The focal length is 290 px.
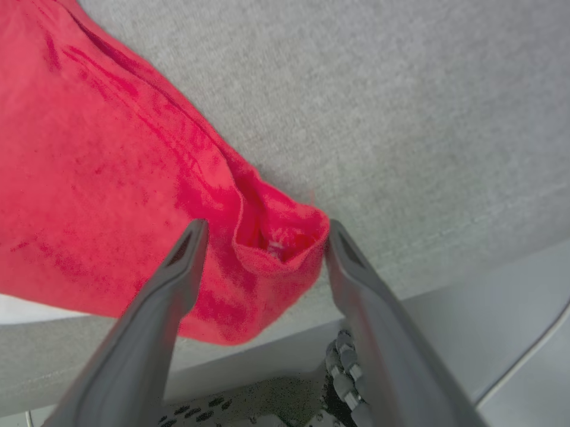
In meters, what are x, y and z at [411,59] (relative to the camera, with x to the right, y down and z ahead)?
(0.048, -0.059, 0.112)

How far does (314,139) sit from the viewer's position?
0.394ft

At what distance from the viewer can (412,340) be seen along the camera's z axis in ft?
0.218

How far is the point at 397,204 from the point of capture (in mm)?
120

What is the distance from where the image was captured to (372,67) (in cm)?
11.4

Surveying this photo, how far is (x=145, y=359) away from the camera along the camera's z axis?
0.059 m

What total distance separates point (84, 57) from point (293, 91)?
102 mm

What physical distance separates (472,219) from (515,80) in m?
0.053

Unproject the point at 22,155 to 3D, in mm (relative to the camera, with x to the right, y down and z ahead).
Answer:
(-134, -30, 134)

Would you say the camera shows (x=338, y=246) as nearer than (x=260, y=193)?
Yes

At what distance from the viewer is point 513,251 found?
0.119 meters

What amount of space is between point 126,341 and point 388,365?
2.25 inches

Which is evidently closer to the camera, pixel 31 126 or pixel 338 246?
pixel 338 246

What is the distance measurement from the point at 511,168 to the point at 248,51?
11.3cm

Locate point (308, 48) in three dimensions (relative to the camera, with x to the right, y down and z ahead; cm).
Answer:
(0.9, -6.7, 11.7)

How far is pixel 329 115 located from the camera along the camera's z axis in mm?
118

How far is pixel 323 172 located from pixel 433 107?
0.048 m

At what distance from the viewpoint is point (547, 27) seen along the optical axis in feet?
0.344

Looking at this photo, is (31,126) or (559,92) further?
(31,126)

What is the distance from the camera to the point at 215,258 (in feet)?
0.402

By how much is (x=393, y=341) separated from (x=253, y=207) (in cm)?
7.2
